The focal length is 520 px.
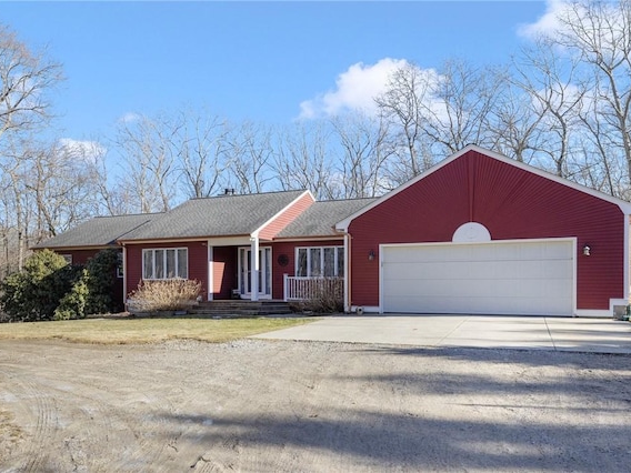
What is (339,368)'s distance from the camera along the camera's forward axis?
7.49 metres

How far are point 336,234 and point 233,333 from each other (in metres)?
6.99

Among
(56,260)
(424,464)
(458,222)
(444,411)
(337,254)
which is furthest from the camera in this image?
(56,260)

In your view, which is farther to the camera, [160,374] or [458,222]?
[458,222]

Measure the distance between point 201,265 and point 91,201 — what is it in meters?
23.0

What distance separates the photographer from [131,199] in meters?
40.6

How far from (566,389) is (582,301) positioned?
29.1ft

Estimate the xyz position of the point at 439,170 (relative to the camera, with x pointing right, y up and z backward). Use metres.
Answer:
(3.75, 2.00, -15.71)

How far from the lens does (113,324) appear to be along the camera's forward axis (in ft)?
52.9

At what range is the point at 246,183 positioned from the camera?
4175 centimetres

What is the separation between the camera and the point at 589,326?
1161 centimetres

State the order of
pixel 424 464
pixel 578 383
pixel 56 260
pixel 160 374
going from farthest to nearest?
pixel 56 260 → pixel 160 374 → pixel 578 383 → pixel 424 464

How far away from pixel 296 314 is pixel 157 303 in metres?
5.41

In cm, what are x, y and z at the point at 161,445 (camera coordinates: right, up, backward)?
(-134, -183, -457)

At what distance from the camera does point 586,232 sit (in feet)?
45.4

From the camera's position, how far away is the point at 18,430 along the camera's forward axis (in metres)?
5.13

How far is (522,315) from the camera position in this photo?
1448cm

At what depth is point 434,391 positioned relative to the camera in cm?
607

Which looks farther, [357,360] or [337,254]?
[337,254]

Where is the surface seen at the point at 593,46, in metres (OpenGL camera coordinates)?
(16.55, 11.33, -30.79)

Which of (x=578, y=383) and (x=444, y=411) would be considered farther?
(x=578, y=383)

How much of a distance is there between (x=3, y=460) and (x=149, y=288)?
15.6m

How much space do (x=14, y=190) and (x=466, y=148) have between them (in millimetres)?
30680
